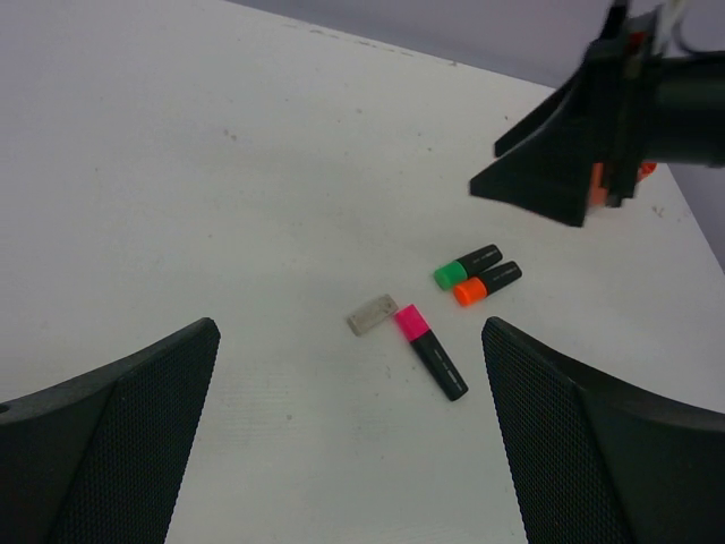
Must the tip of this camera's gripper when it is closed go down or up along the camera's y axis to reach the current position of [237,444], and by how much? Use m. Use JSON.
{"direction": "down", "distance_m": 0.114}

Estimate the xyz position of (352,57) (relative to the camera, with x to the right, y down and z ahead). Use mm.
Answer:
(-25, -317, 638)

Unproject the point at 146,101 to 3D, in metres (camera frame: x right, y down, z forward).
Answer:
(-0.243, -0.190, 0.477)

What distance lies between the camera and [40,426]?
0.234 feet

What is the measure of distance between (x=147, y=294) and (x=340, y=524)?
0.255 metres

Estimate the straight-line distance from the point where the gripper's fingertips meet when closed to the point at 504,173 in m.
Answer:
0.187

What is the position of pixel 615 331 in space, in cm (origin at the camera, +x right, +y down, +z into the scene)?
(32.3, 7.3, 57.6)

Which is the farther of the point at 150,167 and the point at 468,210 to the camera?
the point at 468,210

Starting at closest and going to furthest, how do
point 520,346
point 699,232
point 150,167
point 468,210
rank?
1. point 520,346
2. point 150,167
3. point 468,210
4. point 699,232

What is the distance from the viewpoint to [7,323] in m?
0.339

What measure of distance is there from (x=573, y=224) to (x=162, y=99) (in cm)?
44.7

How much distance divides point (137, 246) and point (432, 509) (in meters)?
0.356

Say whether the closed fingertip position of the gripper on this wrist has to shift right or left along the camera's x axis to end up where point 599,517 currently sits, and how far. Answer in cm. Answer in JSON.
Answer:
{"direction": "right", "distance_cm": 4.8}

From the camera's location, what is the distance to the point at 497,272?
20.85 inches

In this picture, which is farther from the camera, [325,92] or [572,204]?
[325,92]

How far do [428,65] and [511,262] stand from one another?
361 mm

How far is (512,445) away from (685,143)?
20.1cm

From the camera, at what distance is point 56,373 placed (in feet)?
1.101

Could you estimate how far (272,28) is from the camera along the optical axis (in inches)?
23.79

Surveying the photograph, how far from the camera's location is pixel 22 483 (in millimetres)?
68

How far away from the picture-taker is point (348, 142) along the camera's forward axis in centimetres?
55.6

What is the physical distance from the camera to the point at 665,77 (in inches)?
8.81

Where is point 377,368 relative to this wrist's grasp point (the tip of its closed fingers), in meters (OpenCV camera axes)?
(0.016, 0.067, 0.285)

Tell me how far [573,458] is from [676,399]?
23.89 inches

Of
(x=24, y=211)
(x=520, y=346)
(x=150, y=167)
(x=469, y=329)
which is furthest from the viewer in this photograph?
(x=469, y=329)

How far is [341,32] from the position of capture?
0.658m

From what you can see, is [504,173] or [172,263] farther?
[172,263]
